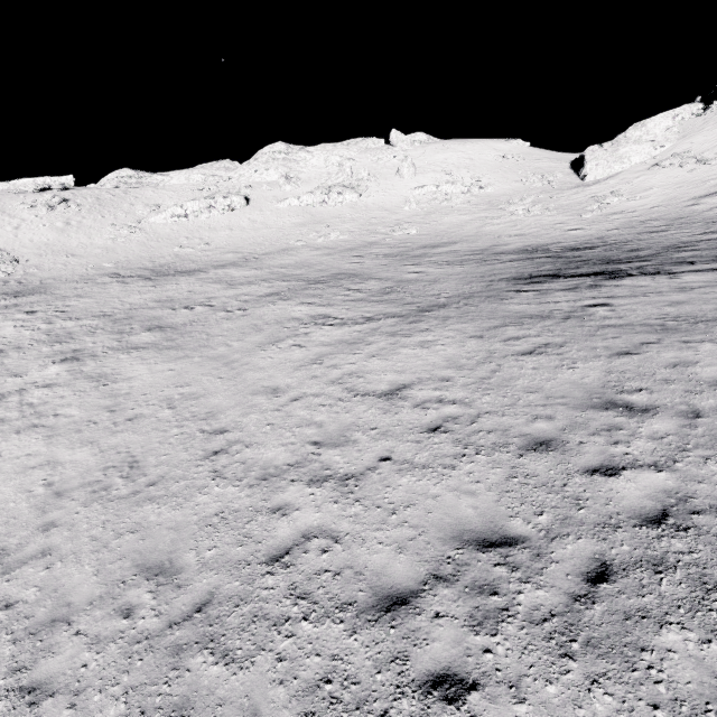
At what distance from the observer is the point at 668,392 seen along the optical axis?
7.50m

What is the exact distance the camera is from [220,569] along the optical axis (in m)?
6.45

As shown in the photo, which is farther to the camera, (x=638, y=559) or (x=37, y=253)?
(x=37, y=253)

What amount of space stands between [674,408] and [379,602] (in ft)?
22.0

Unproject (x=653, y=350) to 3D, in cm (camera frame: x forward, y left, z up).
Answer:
(901, -742, 21)

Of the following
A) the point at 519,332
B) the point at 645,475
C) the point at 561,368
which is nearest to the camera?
the point at 645,475

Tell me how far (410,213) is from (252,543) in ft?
146

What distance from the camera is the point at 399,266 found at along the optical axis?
2623 cm

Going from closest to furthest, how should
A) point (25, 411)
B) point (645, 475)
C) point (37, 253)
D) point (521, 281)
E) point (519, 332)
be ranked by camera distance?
point (645, 475), point (519, 332), point (25, 411), point (521, 281), point (37, 253)

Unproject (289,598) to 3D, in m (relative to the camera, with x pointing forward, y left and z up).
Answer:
(5.59, 1.08, -3.75)

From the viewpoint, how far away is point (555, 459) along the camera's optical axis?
21.8ft

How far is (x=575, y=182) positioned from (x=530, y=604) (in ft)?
175

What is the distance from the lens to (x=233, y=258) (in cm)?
3606

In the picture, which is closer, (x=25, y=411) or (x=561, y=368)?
(x=561, y=368)

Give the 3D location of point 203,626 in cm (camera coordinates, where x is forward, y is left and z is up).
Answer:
(555, 240, -415)

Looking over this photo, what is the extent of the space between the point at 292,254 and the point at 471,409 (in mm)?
30628

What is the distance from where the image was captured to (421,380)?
34.2ft

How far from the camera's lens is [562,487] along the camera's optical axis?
6051mm

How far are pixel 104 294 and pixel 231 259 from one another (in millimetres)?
12290

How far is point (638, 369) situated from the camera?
333 inches

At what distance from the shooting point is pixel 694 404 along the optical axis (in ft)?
23.0

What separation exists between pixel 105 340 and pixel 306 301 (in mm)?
10439

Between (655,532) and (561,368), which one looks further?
(561,368)
